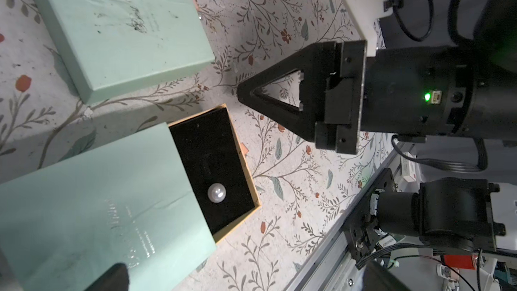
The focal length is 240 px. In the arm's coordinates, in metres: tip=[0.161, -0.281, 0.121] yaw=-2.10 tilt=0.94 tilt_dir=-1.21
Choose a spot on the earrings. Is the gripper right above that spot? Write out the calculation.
Earrings: pixel (216, 192)
Where the gripper would land: (169, 245)
Gap right in the image ≈ 0.034 m
Gap up in the image ≈ 0.030 m
Image right, in the arm's axes = (cos(yaw), sin(yaw)) = (cos(-2.10), sin(-2.10)) = (-0.505, -0.863)
Image up, in the arm's axes = (-sin(yaw), cos(yaw)) = (0.863, -0.505)
Move = gap right · image right + gap up · image up = 0.034 · (-0.505, -0.863) + 0.030 · (0.863, -0.505) = (0.009, -0.044) m
Target = tip + move = (0.161, -0.281) + (0.009, -0.044) = (0.170, -0.325) m
Length of the move = √(0.009² + (-0.044)²) = 0.045 m
Lined up (within 0.02 m)? 0.045 ≥ 0.02, so no
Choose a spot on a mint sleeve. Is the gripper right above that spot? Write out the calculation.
Mint sleeve: pixel (82, 221)
Where the gripper would land: (169, 245)
Gap right in the image ≈ -0.047 m
Gap up in the image ≈ 0.017 m
Image right, in the arm's axes = (cos(yaw), sin(yaw)) = (cos(-2.10), sin(-2.10)) = (-0.505, -0.863)
Image up, in the arm's axes = (-sin(yaw), cos(yaw)) = (0.863, -0.505)
Move = gap right · image right + gap up · image up = -0.047 · (-0.505, -0.863) + 0.017 · (0.863, -0.505) = (0.038, 0.032) m
Target = tip + move = (0.161, -0.281) + (0.038, 0.032) = (0.199, -0.249) m
Length of the move = √(0.038² + 0.032²) = 0.050 m
Lined up (within 0.02 m)? 0.050 ≥ 0.02, so no
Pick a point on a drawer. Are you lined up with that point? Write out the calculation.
Drawer: pixel (202, 141)
Where the gripper would land: (169, 245)
Gap right in the image ≈ 0.022 m
Gap up in the image ≈ 0.065 m
Image right, in the arm's axes = (cos(yaw), sin(yaw)) = (cos(-2.10), sin(-2.10)) = (-0.505, -0.863)
Image up, in the arm's axes = (-sin(yaw), cos(yaw)) = (0.863, -0.505)
Move = gap right · image right + gap up · image up = 0.022 · (-0.505, -0.863) + 0.065 · (0.863, -0.505) = (0.045, -0.052) m
Target = tip + move = (0.161, -0.281) + (0.045, -0.052) = (0.206, -0.333) m
Length of the move = √(0.045² + (-0.052)²) = 0.069 m
Lined up (within 0.02 m)? 0.069 ≥ 0.02, so no
